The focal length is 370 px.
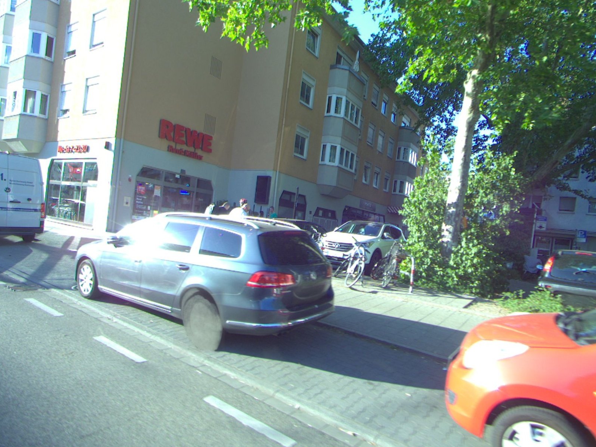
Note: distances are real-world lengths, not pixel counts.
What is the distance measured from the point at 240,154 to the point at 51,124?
9.34 metres

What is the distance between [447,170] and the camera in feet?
34.3

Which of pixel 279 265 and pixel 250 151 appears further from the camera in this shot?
pixel 250 151

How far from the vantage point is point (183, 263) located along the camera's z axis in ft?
14.9

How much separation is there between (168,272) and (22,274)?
4695mm

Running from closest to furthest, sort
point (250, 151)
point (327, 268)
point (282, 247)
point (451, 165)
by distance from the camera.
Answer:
point (282, 247), point (327, 268), point (451, 165), point (250, 151)

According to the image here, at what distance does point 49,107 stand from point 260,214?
12008 mm

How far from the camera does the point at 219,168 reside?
1955 cm

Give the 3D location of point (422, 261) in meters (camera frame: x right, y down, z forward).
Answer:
(3.21, 0.94, 9.44)

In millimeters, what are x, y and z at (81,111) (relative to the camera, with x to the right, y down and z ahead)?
(-9702, -4827, 16591)

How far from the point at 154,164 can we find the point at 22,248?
7.03m

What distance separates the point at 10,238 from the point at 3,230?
8.31 feet

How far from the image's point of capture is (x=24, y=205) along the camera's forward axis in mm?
10536

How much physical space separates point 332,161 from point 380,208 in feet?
32.2

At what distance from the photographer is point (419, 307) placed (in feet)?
23.2

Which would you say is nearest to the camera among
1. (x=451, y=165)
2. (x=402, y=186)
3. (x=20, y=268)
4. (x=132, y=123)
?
(x=20, y=268)

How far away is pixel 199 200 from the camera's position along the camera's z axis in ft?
64.3

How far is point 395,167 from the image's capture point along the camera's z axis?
1258 inches

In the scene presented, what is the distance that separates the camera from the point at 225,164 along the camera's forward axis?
19.8 metres

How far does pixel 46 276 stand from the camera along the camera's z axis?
7254mm

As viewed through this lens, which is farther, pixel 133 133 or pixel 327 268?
pixel 133 133

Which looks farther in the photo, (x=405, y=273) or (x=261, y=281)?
(x=405, y=273)

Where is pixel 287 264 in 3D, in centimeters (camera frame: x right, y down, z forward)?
(-14, 53, 486)
